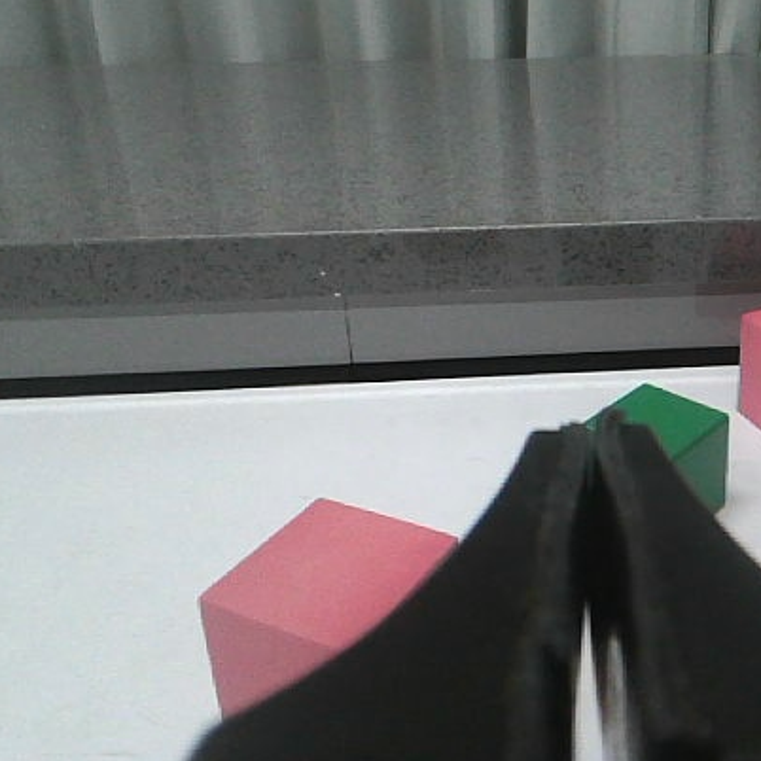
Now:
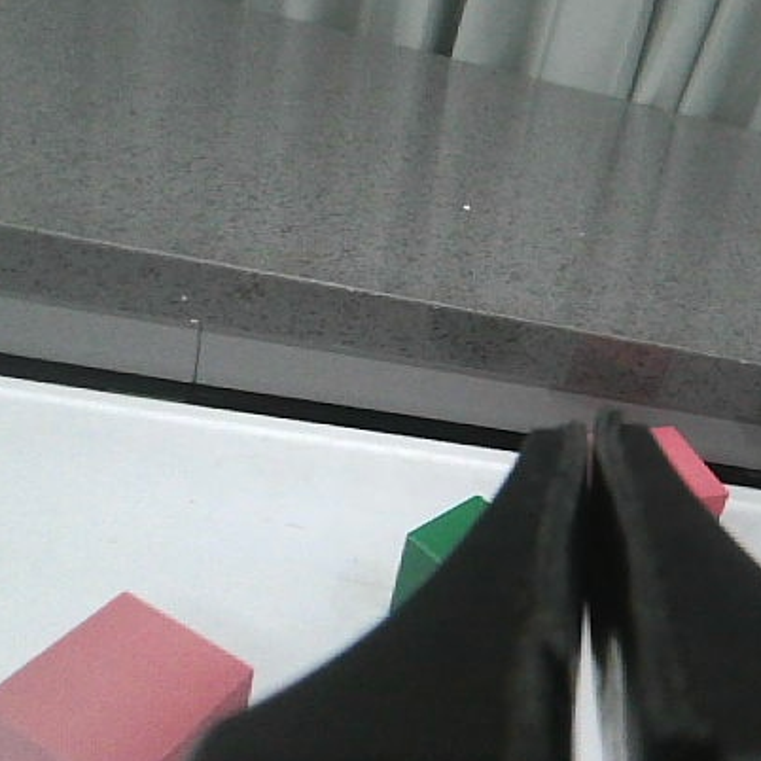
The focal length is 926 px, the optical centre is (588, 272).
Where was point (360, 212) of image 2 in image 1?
[469, 175]
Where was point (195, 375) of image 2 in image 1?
[352, 356]
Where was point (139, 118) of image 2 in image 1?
[249, 149]
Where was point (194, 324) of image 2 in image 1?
[338, 300]
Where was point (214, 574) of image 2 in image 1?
[406, 511]
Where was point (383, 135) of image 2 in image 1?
[476, 120]
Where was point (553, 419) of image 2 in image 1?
[705, 324]
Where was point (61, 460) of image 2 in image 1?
[243, 445]
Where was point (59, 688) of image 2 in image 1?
[273, 582]
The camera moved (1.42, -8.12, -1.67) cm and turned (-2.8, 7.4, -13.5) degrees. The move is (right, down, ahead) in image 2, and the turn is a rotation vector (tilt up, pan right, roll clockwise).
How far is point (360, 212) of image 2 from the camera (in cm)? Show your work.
Same point in image 1: (469, 175)
Lens distortion: small
Without the rotation = (469, 175) rotated by (2.8, -7.4, 13.5) degrees = (377, 86)
Shift in y = 86 - 212 = -126 px
Pixels from centre = 86 - 272 = -186 px
Depth = (focal length * move down - pixels from centre * move ahead) / shift = (926 * (-8.12) - (-186) * (-1.67)) / (-126) = (-7519.12 - 310.62) / (-126) = -7829.74 / (-126) = 62.1 cm
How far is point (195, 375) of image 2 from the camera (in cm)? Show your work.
Same point in image 1: (352, 356)
Lens distortion: small
Without the rotation = (352, 356) rotated by (2.8, -7.4, 13.5) degrees = (213, 239)
Shift in y = 239 - 375 = -136 px
Pixels from centre = 239 - 272 = -33 px
Depth = (focal length * move down - pixels from centre * move ahead) / shift = (926 * (-8.12) - (-33) * (-1.67)) / (-136) = (-7519.12 - 55.11) / (-136) = -7574.23 / (-136) = 55.7 cm
